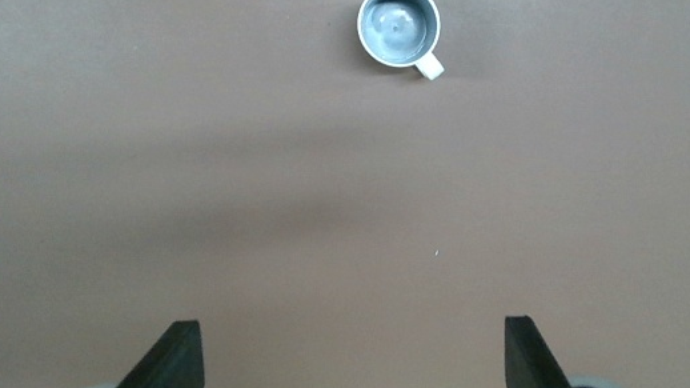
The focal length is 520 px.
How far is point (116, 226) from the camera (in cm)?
64.0
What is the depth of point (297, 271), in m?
0.655
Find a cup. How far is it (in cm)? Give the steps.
Location: (400, 16)
Edge pixels: (359, 34), (440, 29)
Size in pixels = sqrt((440 - 359)^2 + (34 - 29)^2) = 81 px
True size ≈ 9.1 cm
Distance = focal length * true size / size in pixels = 520 * 9.1 / 81 = 58.4 cm
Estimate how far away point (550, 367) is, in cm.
11.8
